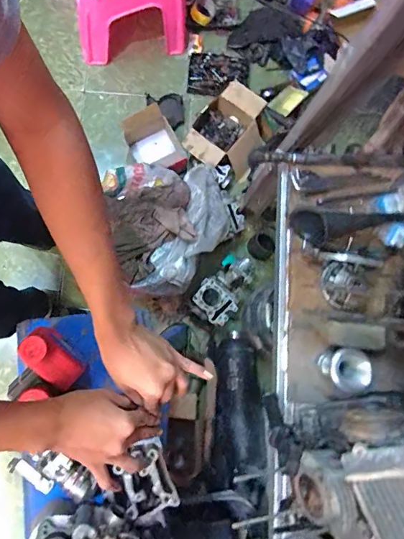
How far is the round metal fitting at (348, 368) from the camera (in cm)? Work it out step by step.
Edge pixels: (317, 366), (372, 366)
True size ~ 10.3 cm
Size in the image = 372 - 317 = 55 px
Focal length ~ 400 px
Distance from the camera = focal length * true size / size in the image = 400 * 10.3 / 55 = 74.9 cm
